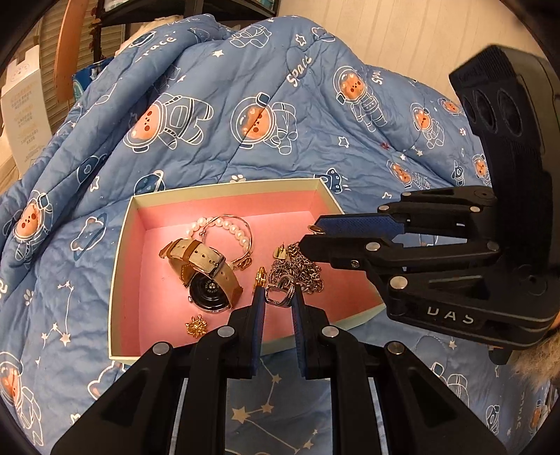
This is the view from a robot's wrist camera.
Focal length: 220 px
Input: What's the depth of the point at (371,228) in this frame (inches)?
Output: Close to 5.0 in.
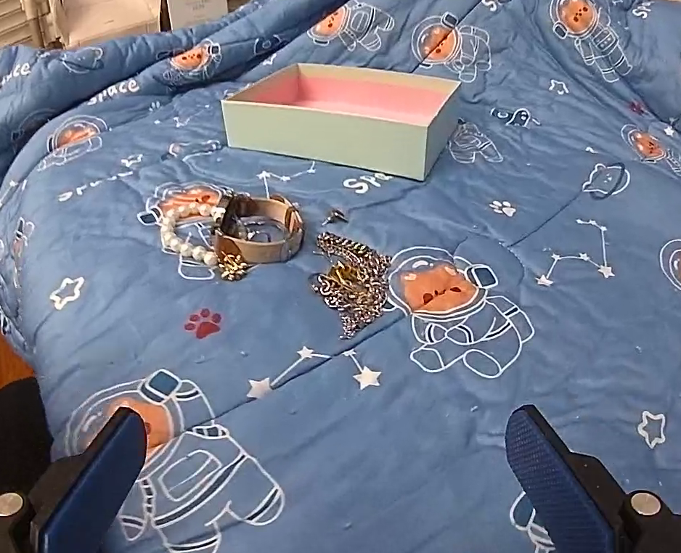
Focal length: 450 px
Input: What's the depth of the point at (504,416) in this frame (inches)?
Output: Close to 7.8 in.
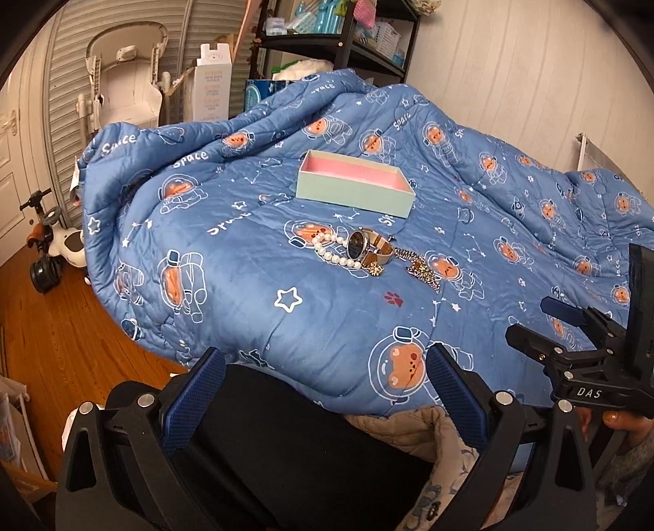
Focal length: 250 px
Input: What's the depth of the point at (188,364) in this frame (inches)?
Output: Close to 13.3 in.
